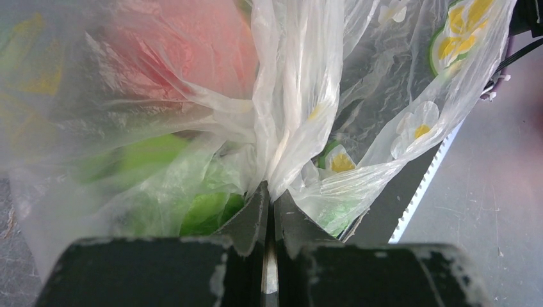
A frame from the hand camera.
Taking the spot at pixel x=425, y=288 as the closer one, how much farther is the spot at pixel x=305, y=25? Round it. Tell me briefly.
Roughly 4 inches.
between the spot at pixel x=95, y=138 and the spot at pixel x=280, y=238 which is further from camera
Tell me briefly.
The spot at pixel x=95, y=138 is farther.
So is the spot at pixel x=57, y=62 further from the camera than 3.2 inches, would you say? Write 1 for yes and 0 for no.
1
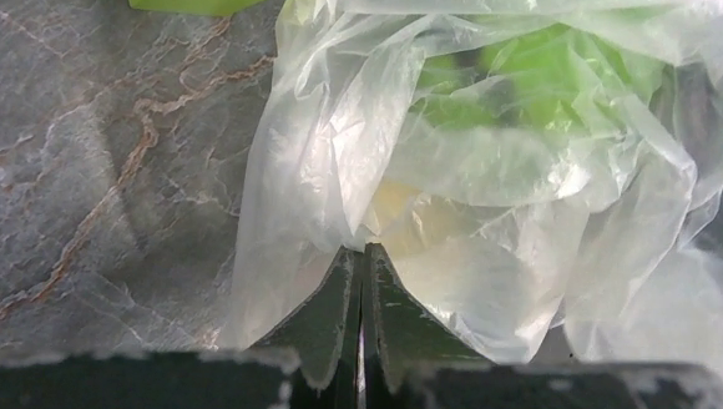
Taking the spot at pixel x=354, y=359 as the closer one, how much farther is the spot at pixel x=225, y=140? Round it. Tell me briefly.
Roughly 3 inches.
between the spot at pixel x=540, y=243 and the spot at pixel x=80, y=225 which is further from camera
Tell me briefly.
The spot at pixel x=540, y=243 is farther.
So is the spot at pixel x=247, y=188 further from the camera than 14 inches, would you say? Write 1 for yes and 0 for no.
0
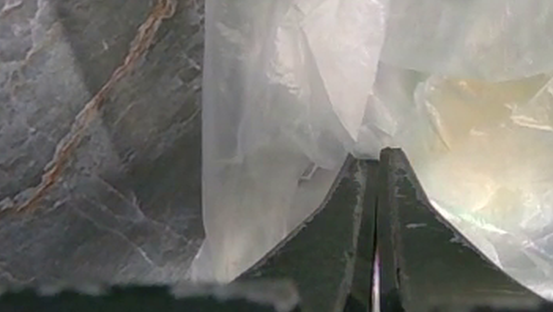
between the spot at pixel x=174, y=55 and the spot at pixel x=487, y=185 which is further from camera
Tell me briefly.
The spot at pixel x=487, y=185 is farther.
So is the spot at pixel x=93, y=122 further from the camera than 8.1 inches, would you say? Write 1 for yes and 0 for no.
0
